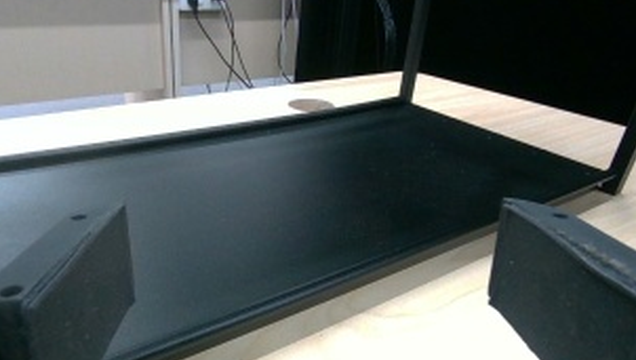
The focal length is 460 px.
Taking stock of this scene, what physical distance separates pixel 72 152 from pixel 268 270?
15.0 cm

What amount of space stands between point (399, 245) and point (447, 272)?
0.082 feet

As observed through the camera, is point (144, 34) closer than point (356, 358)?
No

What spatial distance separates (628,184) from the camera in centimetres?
31.9

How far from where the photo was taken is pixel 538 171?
30.0 cm

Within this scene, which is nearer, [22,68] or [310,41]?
[22,68]

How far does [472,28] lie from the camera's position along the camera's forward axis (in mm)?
1184

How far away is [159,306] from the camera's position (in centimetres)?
15.8

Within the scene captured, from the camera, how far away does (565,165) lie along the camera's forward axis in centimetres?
31.0

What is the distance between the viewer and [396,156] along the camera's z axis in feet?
0.993

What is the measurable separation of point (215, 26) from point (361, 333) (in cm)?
141.3

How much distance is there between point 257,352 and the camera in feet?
0.520

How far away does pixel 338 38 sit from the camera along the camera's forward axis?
1356mm

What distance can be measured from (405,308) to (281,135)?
0.169 meters

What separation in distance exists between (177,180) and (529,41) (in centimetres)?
104.0

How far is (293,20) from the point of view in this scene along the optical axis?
160.4 cm

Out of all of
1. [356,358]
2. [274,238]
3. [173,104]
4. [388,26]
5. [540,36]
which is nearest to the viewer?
[356,358]

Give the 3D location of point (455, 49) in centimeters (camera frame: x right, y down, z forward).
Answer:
(35.3, -33.7, 122.8)

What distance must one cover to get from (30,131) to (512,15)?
3.516ft

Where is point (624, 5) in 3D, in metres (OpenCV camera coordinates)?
(0.571, -0.327, 0.918)

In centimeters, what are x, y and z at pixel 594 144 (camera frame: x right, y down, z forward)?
(22.5, -2.9, 39.5)

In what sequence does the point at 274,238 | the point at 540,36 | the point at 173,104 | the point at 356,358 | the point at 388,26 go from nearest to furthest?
the point at 356,358, the point at 274,238, the point at 173,104, the point at 540,36, the point at 388,26

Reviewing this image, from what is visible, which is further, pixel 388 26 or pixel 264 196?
pixel 388 26
